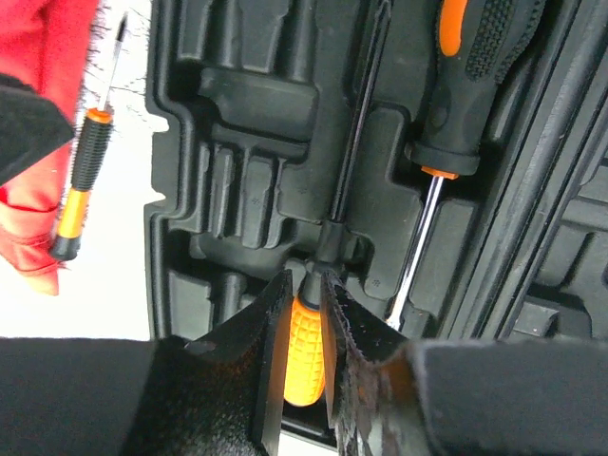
Measured horizontally, which is nearer the left border of the photo: the small screwdriver near column 96, row 133 or the slim screwdriver near column 305, row 375?
The small screwdriver.
Where should a robot be, left or right of the red cloth near column 43, row 32, to pull it away from the side edge of the picture it's nearest?
Right.
Is the small screwdriver near column 96, row 133 more or less of a hazard to an arm working on the right side of the view than to one on the left?
Less.
